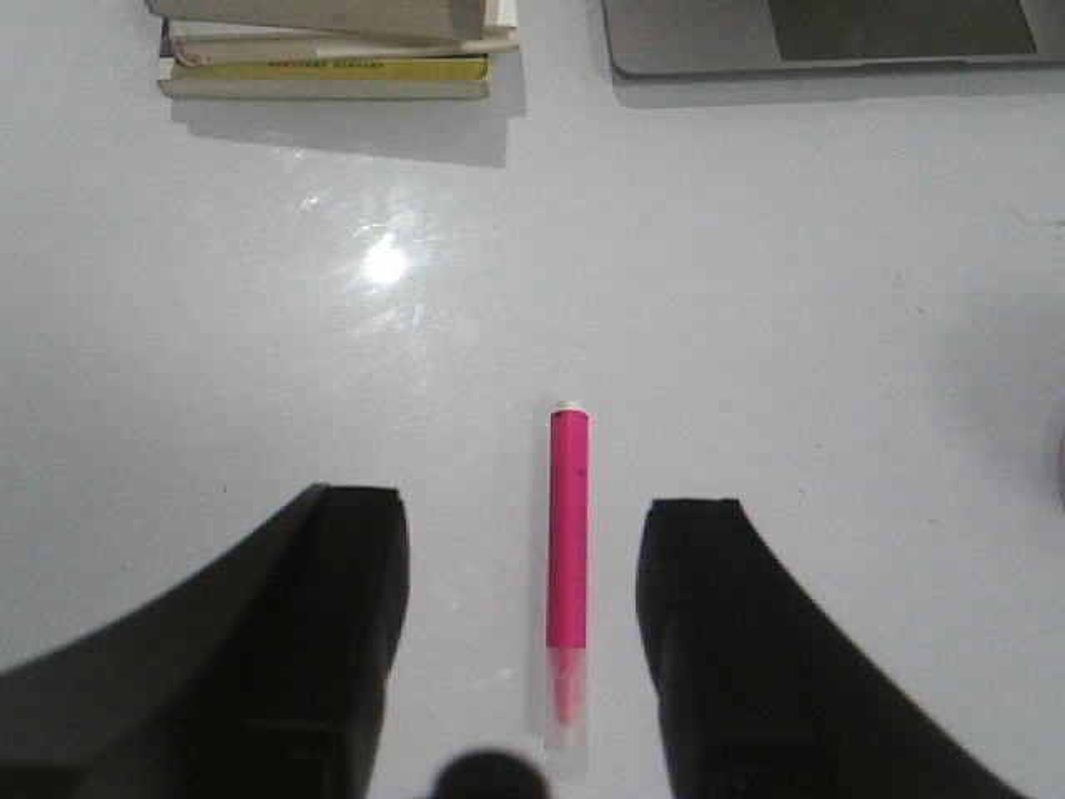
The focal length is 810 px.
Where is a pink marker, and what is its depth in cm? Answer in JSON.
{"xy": [568, 561], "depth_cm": 31.9}
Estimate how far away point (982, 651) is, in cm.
32.7
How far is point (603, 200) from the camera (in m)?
0.388
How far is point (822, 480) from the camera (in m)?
0.347
